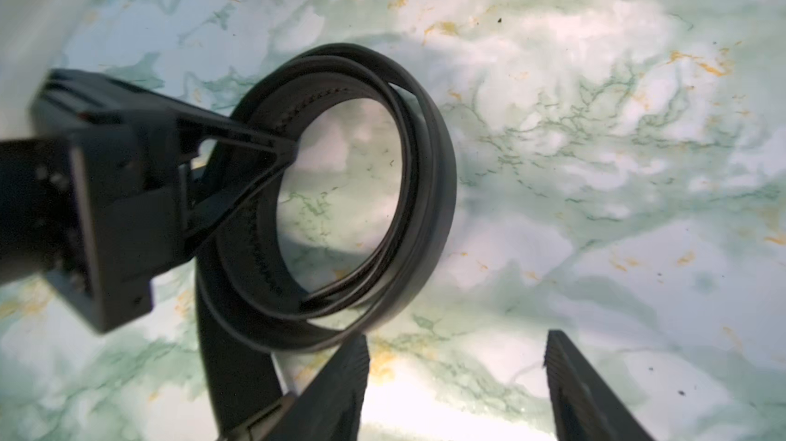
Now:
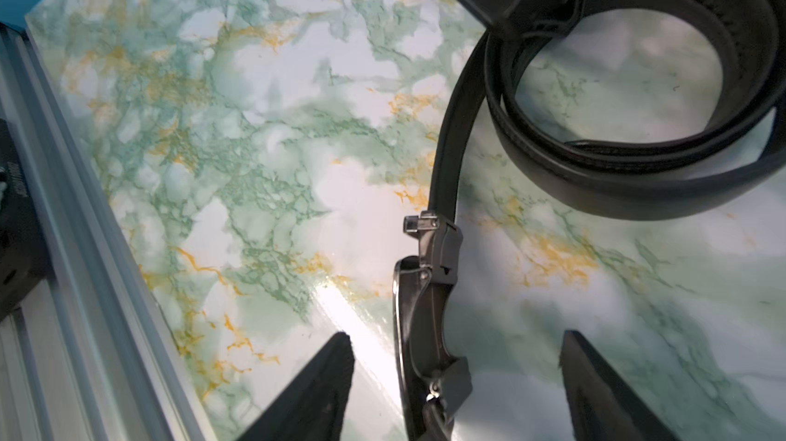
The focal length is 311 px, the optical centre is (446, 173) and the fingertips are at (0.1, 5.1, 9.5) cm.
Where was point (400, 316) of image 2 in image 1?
out of view
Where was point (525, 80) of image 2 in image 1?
[280, 219]
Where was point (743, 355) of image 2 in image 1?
[510, 362]
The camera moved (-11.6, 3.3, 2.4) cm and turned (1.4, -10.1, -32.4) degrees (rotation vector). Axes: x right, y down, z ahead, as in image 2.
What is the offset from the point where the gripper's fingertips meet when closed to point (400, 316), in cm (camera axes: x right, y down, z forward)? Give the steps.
Same point in image 1: out of view, so can't triangulate
Depth ≈ 11.7 cm
Right of the camera ≈ -1.7 cm
Down from the camera ≈ 5.0 cm
From the fingertips = (right, down, depth) - fingertips = (-1.7, 5.0, 11.7) - (0.1, 5.1, 9.5) = (-1.8, -0.1, 2.2) cm
Between the fingers? no
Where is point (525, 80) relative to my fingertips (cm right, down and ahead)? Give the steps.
Same point in image 1: (280, 219)
Lens distortion: small
Corrected for the turn = (280, 219) rotated by (-1.4, 10.1, 32.4) degrees = (342, 148)
Disparity in x = 342 - 525 = -183 px
Pixels from centre = 342 - 446 = -104 px
Depth = (focal length × move right - pixels from centre × move ahead) / disparity = (311 × (-11.6) - (-104) × 2.4) / (-183) = (-3607.6 - (-249.6)) / (-183) = -3358 / (-183) = 18.3 cm
Right of the camera ≈ 4.7 cm
Down from the camera ≈ -5.1 cm
From the fingertips = (right, down, depth) - fingertips = (4.7, -5.1, 18.3) - (0.1, 5.1, 9.5) = (4.6, -10.2, 8.8) cm
Between the fingers? no
